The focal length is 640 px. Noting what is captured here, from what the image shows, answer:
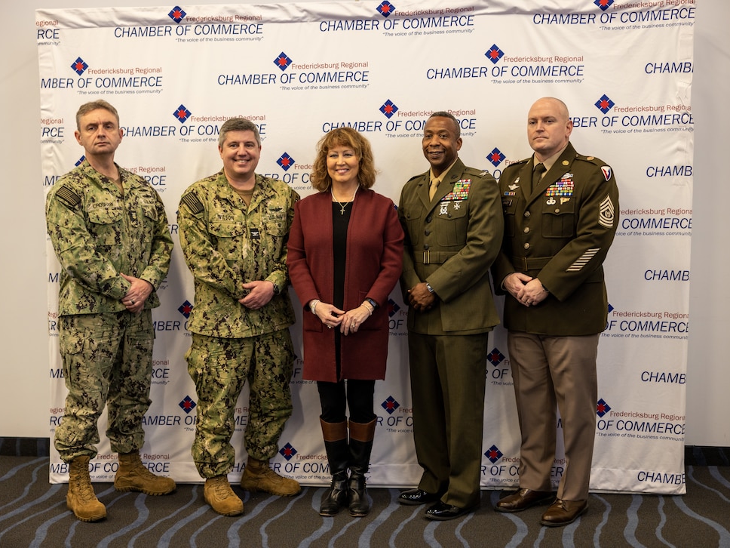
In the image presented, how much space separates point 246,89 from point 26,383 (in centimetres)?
218

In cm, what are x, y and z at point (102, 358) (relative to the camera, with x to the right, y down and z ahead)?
(-121, 39, 292)

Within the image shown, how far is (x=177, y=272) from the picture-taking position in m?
3.43

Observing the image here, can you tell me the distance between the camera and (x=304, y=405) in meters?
3.42

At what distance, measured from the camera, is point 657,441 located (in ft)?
10.7

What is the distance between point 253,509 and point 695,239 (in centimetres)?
274

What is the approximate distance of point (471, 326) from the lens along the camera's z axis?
9.30 ft

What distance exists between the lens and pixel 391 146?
333 cm

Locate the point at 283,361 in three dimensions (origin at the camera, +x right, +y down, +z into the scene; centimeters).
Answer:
(-39, 42, 309)

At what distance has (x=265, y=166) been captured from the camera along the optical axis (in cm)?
339

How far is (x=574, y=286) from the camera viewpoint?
2.78 metres

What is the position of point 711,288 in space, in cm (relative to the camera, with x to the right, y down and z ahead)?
(192, 8, 352)

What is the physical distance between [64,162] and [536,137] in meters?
2.44

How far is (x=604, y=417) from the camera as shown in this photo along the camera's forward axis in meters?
3.31

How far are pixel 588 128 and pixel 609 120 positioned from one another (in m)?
0.11

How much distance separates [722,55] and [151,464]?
12.4 feet

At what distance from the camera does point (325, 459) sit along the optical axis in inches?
134

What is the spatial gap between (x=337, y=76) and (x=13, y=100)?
1.92m
